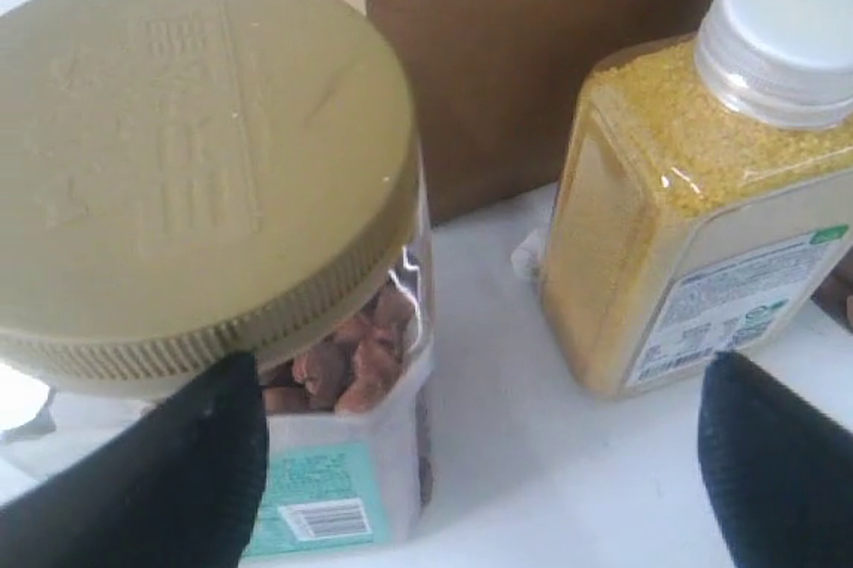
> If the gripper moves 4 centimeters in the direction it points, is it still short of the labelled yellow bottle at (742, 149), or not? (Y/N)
Y
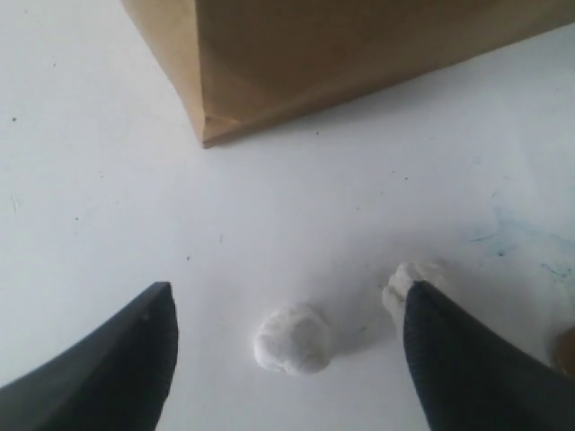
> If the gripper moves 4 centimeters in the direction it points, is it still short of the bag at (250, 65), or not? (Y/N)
N
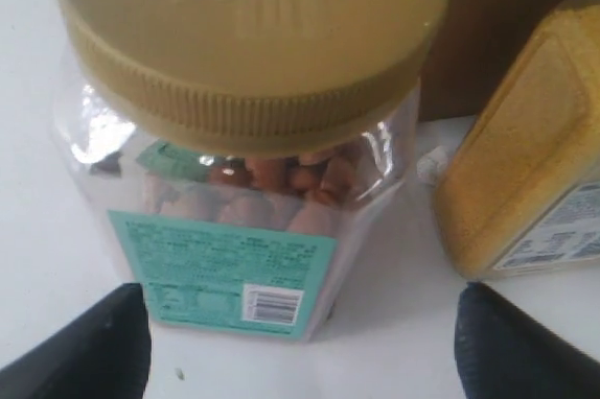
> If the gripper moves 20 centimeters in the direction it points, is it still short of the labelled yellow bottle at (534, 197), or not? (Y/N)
N
